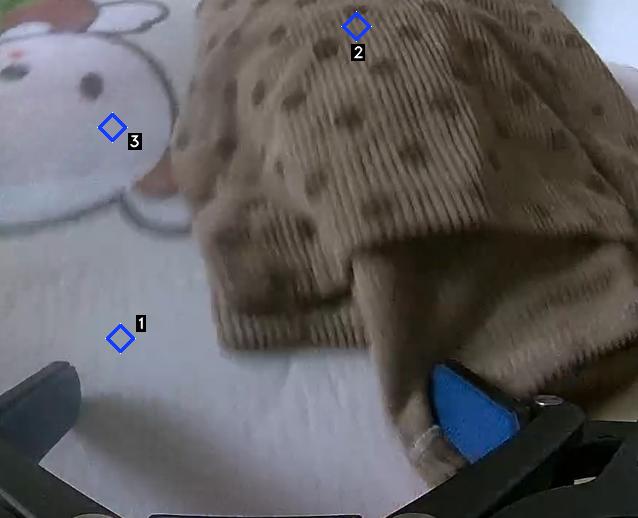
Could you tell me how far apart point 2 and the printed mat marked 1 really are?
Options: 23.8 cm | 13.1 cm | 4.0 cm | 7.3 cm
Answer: 13.1 cm
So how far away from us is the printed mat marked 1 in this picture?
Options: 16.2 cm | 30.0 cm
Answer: 16.2 cm
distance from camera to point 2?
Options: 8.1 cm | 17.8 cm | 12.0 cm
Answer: 17.8 cm
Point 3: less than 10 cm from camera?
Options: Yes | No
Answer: No
